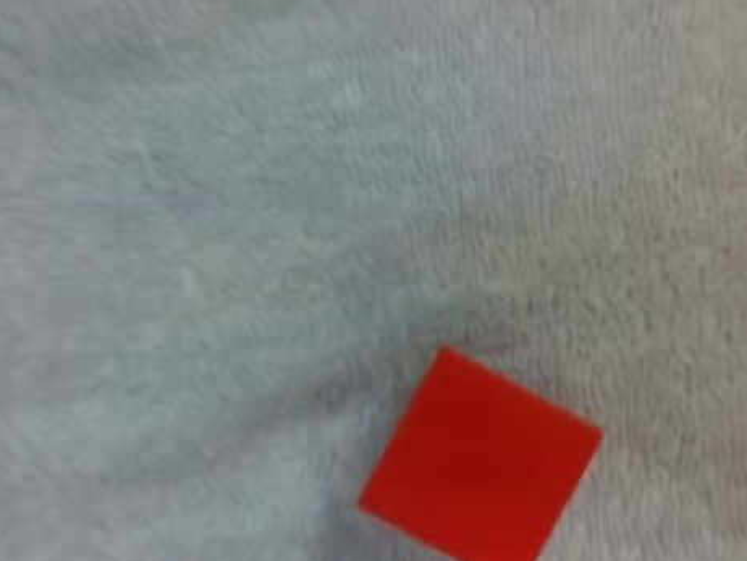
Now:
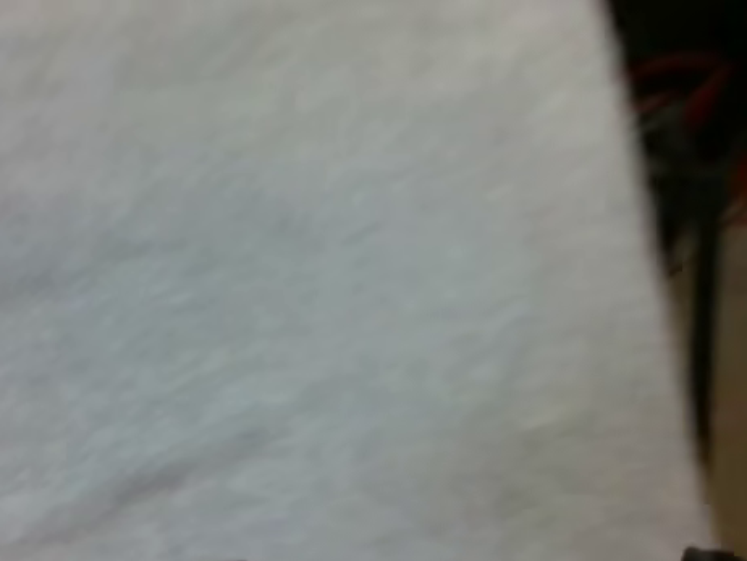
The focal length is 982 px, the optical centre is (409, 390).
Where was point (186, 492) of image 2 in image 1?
[350, 426]
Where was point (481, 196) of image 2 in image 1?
out of view
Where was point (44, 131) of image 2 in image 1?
out of view
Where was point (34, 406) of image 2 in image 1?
[122, 261]
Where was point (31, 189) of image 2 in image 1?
out of view
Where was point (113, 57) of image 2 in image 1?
out of view
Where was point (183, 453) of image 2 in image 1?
[348, 364]
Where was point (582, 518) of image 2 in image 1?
out of view
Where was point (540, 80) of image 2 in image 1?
out of view
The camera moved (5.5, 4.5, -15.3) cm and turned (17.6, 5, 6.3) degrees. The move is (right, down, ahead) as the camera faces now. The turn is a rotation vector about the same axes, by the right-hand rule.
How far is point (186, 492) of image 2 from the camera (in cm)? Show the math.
Match in image 1: (350, 426)
Lens distortion: small
Corrected for the turn = (350, 426) rotated by (-17.6, -5, -6.3) degrees = (278, 755)
Disparity in y = 755 − 492 = 263 px
Pixels from centre = 755 − 390 = 365 px
Depth = (focal length × move down − pixels from centre × move ahead) / disparity = (982 × 4.5 − 365 × (-15.3)) / 263 = (4419 − (-5584.5)) / 263 = 10003.5 / 263 = 38.0 cm
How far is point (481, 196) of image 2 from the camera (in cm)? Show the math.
Match in image 1: out of view, so can't triangulate
Depth by eye ≈ 41.5 cm
